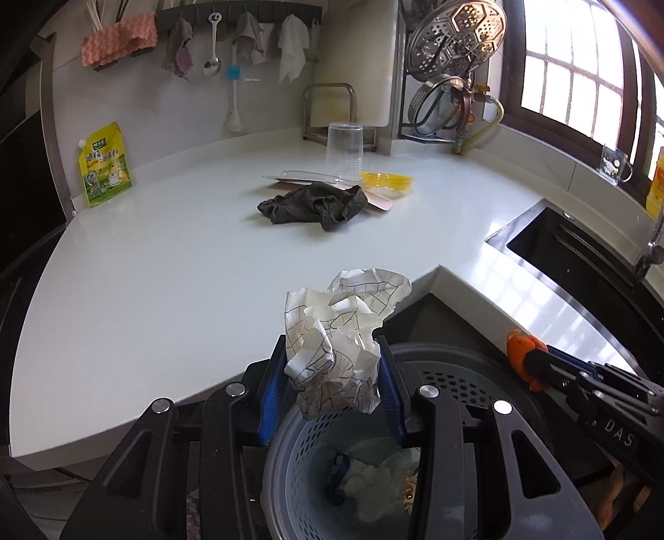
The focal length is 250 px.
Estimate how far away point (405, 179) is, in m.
0.329
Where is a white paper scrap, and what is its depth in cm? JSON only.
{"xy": [333, 353], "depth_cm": 8.9}
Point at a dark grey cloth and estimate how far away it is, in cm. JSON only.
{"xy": [328, 205], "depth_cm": 26.1}
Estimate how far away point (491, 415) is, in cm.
6.3
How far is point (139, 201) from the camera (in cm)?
36.4
